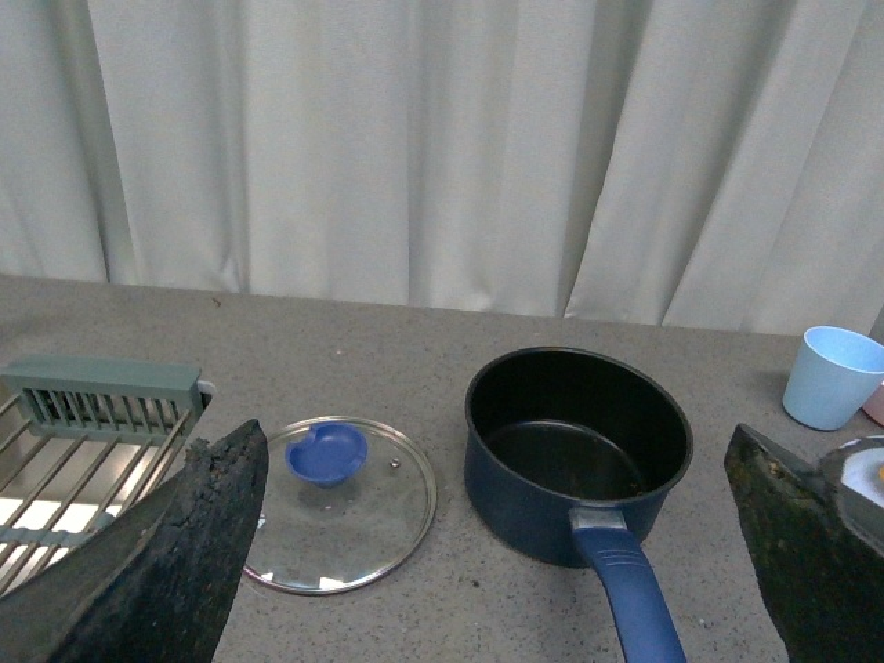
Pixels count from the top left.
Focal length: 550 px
the pot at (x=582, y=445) target offset from fingertips = 118 mm right, then 266 mm down, then 306 mm forward
